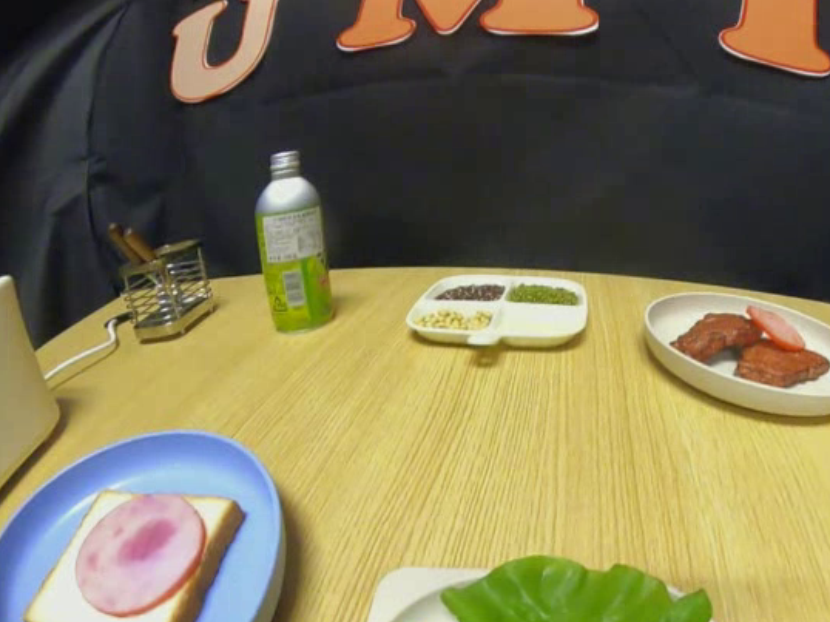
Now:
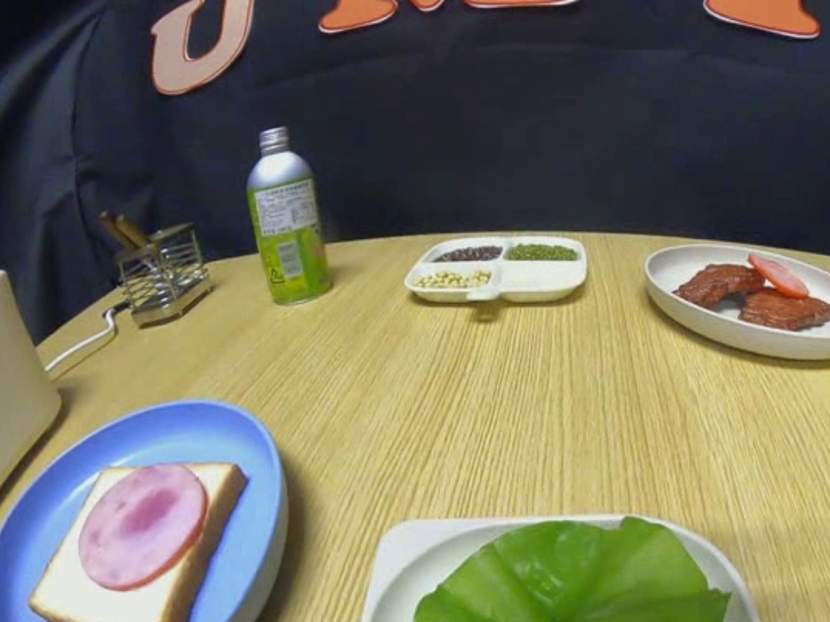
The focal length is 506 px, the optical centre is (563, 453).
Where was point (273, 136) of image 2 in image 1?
[284, 160]
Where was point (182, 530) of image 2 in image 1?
[180, 563]
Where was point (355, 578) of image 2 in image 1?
[350, 621]
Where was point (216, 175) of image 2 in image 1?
[228, 186]
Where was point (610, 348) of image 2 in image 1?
[606, 398]
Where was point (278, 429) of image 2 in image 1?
[276, 465]
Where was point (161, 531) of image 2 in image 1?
[159, 562]
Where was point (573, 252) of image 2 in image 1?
[574, 296]
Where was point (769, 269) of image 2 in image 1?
[767, 320]
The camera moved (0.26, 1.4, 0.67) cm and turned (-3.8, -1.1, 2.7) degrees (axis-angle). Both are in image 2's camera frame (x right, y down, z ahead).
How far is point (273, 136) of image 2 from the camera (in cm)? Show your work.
In image 1: (284, 160)
Lens distortion: too large to triangulate
Estimated depth ≈ 30.3 cm
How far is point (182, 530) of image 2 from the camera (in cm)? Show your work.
In image 1: (180, 563)
Lens distortion: too large to triangulate
Estimated depth ≈ 17.1 cm
